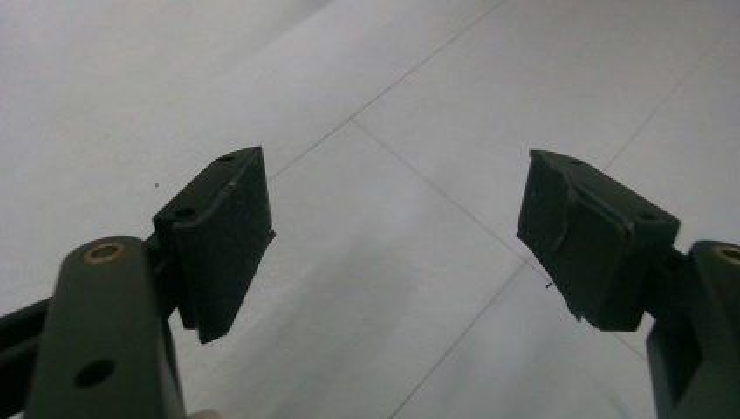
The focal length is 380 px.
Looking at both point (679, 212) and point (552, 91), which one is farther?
point (552, 91)

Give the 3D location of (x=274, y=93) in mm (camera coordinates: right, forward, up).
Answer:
(-44, 173, 53)

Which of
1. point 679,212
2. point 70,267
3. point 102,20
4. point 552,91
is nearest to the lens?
point 70,267

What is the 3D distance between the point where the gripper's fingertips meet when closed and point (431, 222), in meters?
0.04

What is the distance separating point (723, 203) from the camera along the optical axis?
14.3 centimetres

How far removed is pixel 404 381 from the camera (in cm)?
11.9

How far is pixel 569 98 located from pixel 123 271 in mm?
178

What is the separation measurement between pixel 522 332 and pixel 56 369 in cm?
12.0

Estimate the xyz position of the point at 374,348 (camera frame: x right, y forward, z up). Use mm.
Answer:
(1, 124, -45)

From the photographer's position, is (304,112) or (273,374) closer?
(273,374)

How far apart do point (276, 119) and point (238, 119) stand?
0.02m

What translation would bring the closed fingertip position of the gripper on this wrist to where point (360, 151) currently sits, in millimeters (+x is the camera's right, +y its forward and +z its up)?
(-9, 51, 20)

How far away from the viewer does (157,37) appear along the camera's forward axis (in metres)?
0.19

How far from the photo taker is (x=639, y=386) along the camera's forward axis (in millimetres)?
117

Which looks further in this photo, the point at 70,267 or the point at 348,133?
the point at 348,133

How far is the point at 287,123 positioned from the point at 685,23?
202mm

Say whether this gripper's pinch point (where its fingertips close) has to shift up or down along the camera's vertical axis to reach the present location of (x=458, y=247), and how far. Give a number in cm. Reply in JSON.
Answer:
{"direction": "down", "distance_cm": 1.8}

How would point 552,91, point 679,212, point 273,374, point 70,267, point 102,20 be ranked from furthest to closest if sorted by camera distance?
point 102,20 → point 552,91 → point 679,212 → point 273,374 → point 70,267

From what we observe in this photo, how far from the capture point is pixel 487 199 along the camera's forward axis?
0.15 m

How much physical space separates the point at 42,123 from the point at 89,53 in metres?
0.04

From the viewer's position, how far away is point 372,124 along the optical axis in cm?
16.4

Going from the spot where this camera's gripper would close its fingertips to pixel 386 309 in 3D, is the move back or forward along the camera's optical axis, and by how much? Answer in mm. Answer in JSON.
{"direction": "forward", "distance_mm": 21}

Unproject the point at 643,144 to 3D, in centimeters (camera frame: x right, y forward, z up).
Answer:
(11.4, 15.7, 2.7)

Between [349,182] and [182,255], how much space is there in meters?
0.08

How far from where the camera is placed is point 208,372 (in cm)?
12.1

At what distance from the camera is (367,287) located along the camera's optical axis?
0.13m

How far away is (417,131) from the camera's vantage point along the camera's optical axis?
162 millimetres
